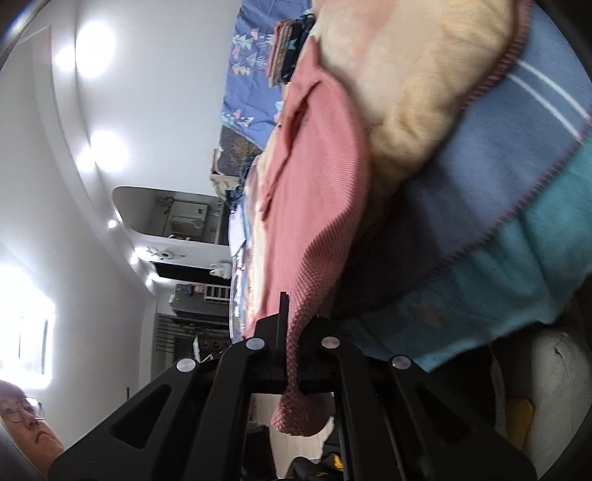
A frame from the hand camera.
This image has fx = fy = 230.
Subtracting the depth of the point at (232, 255) from that of the point at (114, 357) gives 1.2 metres.
Depth-wise, of the point at (125, 302) and the point at (176, 351), the nearer is the point at (125, 302).
The distance between the camera and the point at (181, 286) comes out to 4.4 metres.
The z-distance from the camera to the point at (181, 310) is 4.2 metres.
The estimated depth of the point at (121, 219) from the camera is 2.6 metres.
